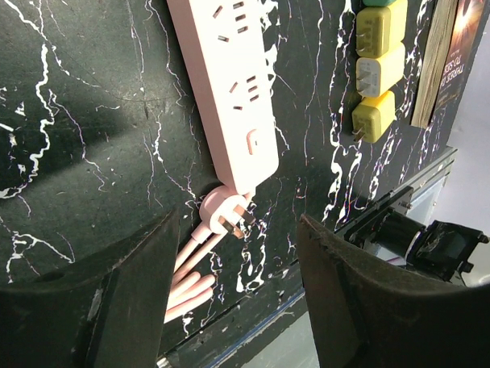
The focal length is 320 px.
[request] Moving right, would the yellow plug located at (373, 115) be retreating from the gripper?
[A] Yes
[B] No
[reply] [A] Yes
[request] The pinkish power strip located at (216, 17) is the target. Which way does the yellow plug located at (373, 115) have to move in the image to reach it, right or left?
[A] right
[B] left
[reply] [B] left
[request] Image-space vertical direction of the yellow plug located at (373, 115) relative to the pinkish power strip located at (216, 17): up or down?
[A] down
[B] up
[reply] [A] down
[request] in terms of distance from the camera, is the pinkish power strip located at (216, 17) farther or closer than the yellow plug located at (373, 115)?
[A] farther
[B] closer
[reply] [B] closer
